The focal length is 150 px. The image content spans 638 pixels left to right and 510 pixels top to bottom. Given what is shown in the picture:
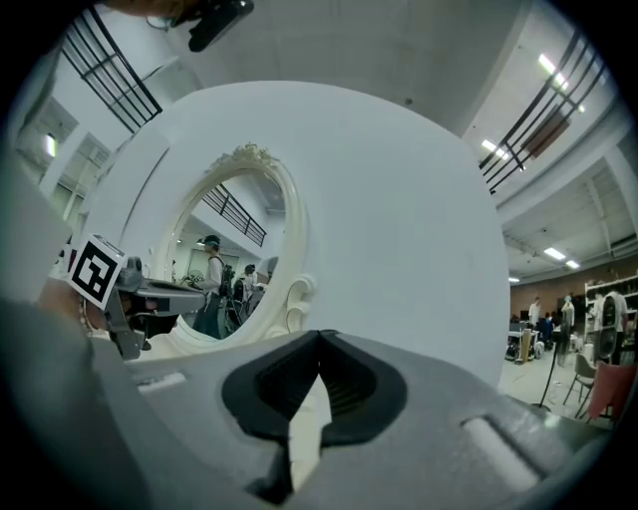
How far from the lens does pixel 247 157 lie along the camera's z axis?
43.4cm

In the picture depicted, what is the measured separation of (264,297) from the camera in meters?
0.323

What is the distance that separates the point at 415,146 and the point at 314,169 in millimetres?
445

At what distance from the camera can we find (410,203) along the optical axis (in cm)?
40.3

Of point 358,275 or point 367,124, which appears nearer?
point 358,275

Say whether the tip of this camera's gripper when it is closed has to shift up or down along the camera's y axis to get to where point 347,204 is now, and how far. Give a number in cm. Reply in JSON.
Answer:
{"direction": "up", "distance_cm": 19.1}

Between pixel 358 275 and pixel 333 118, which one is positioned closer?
pixel 358 275

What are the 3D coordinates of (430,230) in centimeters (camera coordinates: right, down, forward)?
(32.0, -7.1, 38.2)

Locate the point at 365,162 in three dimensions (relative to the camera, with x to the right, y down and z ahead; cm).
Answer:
(14.7, -30.4, 44.2)

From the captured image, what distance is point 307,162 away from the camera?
440 mm

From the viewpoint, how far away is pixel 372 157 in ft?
1.474

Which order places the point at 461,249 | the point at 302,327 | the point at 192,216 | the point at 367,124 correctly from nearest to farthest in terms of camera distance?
the point at 302,327
the point at 461,249
the point at 192,216
the point at 367,124

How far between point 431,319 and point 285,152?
67.1 centimetres

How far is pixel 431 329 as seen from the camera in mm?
315

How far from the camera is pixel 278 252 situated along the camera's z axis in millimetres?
383

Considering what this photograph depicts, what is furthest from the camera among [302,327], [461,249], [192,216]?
[192,216]

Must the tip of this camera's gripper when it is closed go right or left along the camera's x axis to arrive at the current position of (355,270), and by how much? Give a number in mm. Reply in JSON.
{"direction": "right", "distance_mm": 90}

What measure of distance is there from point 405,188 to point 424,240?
17.6cm

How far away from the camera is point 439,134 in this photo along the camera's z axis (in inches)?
20.52

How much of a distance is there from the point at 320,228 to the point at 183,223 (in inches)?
19.25

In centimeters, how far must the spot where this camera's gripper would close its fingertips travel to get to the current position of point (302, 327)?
24.5

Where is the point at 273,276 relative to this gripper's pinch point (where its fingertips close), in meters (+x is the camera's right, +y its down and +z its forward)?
(-0.103, -0.002, 0.232)

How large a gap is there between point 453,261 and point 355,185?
36.7 centimetres

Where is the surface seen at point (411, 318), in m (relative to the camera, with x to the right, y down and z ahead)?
(0.224, 0.158, 0.325)

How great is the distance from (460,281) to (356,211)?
1.209 ft

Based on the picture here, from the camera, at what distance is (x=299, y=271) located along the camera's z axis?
33.3 cm

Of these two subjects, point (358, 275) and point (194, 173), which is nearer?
point (358, 275)
